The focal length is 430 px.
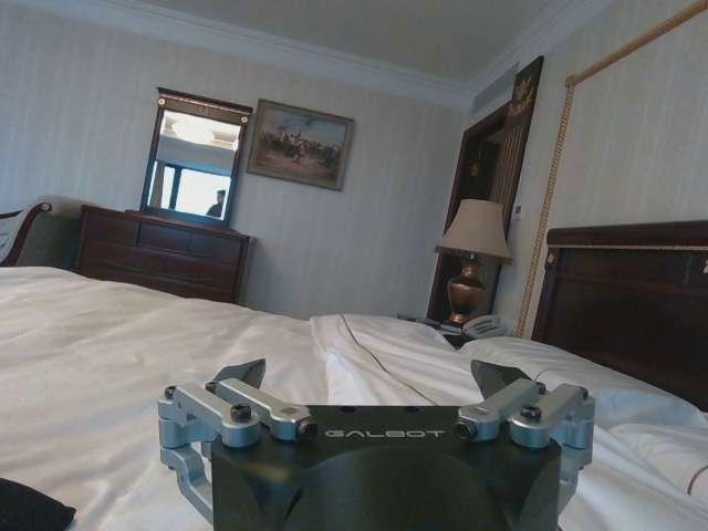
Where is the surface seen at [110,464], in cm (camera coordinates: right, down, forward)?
(-28.5, 23.2, 51.3)

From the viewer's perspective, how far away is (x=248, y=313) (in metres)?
1.586

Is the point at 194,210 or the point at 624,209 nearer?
the point at 624,209

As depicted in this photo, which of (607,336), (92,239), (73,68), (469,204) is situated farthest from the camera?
(73,68)

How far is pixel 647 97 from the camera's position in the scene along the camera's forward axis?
163.5 cm

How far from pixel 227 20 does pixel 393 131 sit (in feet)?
5.110

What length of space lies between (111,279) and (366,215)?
6.600 ft

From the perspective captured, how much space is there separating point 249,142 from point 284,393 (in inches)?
121.44

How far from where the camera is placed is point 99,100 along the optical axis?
3.396 m

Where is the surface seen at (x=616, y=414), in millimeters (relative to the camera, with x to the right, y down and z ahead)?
(700, 378, 1123)

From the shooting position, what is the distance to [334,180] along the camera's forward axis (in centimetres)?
364.6

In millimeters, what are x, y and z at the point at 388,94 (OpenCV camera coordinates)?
(338, -1486, 3661)

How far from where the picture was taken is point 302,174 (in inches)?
142.25

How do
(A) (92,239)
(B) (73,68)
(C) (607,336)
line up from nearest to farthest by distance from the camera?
(C) (607,336), (A) (92,239), (B) (73,68)

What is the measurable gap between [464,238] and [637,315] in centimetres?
102.3

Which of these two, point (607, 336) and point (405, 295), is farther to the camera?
point (405, 295)

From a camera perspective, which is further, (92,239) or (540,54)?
(92,239)

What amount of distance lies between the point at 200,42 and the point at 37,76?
50.44 inches

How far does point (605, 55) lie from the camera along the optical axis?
1.940 m

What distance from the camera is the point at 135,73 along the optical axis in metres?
3.413

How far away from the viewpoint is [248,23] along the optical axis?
332.2 cm

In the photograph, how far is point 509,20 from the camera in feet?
8.738

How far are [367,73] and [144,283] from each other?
244.3 centimetres
